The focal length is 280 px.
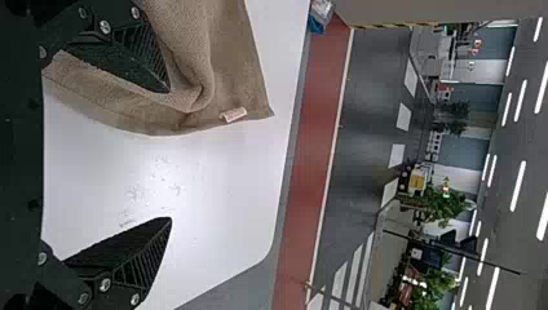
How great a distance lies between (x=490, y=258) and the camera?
7.797 metres

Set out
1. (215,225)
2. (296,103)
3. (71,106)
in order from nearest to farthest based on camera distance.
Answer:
(71,106) → (215,225) → (296,103)

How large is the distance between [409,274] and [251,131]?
45.339 feet

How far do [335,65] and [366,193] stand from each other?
2.775m

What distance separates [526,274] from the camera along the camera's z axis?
499.5cm

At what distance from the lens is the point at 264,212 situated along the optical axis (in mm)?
530

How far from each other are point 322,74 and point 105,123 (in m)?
2.471

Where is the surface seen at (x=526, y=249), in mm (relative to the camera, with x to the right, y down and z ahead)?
(4699, 1821, 5269)

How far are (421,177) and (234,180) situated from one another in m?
8.372

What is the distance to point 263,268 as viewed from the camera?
2.252 m

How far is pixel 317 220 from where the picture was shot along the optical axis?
3.117 metres

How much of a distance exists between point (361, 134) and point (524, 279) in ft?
14.102

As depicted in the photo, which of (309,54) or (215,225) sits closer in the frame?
(215,225)

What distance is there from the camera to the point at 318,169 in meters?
2.884

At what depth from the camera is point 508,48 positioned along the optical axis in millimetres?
11108

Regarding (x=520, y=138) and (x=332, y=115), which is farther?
(x=520, y=138)

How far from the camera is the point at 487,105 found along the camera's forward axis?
1191.2 cm

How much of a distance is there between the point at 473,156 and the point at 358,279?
1022.9cm

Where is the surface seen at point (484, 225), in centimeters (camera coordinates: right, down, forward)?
(697.1, 242.9, 941.6)

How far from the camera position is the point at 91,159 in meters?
0.259

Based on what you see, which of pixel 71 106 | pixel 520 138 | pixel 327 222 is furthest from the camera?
pixel 520 138

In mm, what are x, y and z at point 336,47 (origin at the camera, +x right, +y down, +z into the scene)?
(568, -1038, 2720)

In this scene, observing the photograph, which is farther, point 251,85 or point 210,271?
point 210,271
